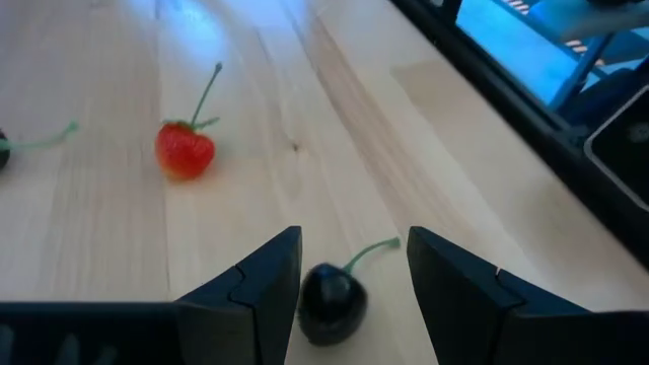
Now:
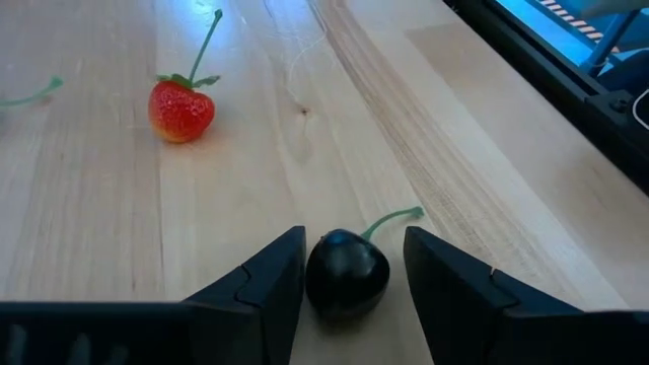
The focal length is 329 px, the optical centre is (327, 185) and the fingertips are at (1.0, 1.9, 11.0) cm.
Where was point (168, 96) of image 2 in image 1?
[173, 140]
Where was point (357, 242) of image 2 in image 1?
[340, 275]
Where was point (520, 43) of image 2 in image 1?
[493, 79]
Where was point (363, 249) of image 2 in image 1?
[345, 281]
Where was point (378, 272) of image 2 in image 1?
[358, 300]
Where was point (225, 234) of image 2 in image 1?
[225, 263]
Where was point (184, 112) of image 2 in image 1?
[187, 153]
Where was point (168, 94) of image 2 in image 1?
[173, 138]
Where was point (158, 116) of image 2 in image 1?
[164, 157]
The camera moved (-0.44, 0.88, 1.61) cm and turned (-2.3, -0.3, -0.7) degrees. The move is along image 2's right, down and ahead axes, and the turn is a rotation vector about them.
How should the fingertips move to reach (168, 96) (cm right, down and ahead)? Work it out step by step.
In image 1: (173, 140)
Lens distortion: small
Without the rotation = (173, 140) rotated by (2.3, 0.3, 0.7) degrees = (175, 125)
Disparity in y = 125 - 96 = 29 px
Pixels from centre = 125 - 185 = -60 px
Depth = (focal length · move down - pixels from centre · move ahead) / disparity = (329 · 0.88 - (-60) · 1.61) / 29 = (289.52 - (-96.6)) / 29 = 386.12 / 29 = 13.3 cm
Right of the camera = (x - centre x) · depth / focal length = (168 - 327) · 13.3 / 329 = -6.4 cm
Down from the camera = (y - centre y) · depth / focal length = (96 - 185) · 13.3 / 329 = -3.6 cm
Offset = (right, down, depth) - fingertips = (-6.4, -3.6, 13.3) - (1.0, 1.9, 11.0) = (-7.4, -5.5, 2.3) cm
Between the fingers? no
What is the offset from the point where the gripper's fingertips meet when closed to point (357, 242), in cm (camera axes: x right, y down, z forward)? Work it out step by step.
In image 1: (340, 275)
Lens distortion: small
Without the rotation = (340, 275) rotated by (2.3, 0.3, 0.7) degrees = (341, 261)
Disparity in y = 261 - 242 = 19 px
Pixels from centre = 261 - 185 = 76 px
Depth = (focal length · move down - pixels from centre · move ahead) / disparity = (329 · 0.88 - 76 · 1.61) / 19 = (289.52 - 122.36) / 19 = 167.16 / 19 = 8.8 cm
Right of the camera = (x - centre x) · depth / focal length = (357 - 327) · 8.8 / 329 = 0.8 cm
Down from the camera = (y - centre y) · depth / focal length = (242 - 185) · 8.8 / 329 = 1.5 cm
Offset = (right, down, depth) - fingertips = (0.8, 1.5, 8.8) - (1.0, 1.9, 11.0) = (-0.2, -0.4, -2.2) cm
Between the fingers? maybe
